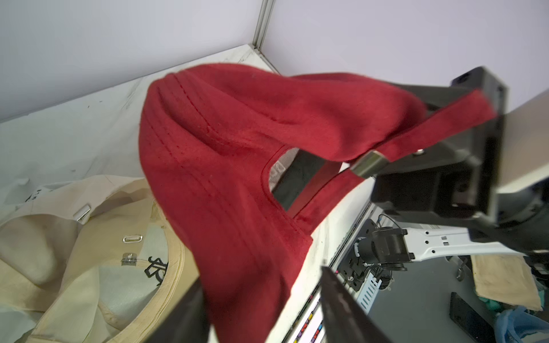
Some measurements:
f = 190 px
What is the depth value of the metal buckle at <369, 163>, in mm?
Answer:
Somewhere near 125 millimeters.
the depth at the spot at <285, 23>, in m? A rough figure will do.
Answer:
The spot at <285, 23> sits about 0.70 meters away.
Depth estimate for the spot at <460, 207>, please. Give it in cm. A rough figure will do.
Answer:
Approximately 12 centimeters.
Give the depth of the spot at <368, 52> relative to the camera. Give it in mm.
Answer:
The camera is 578 millimeters from the spot at <368, 52>.
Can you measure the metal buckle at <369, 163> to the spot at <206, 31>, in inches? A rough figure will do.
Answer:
My estimate is 27 inches.
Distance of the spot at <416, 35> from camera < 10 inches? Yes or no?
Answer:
no
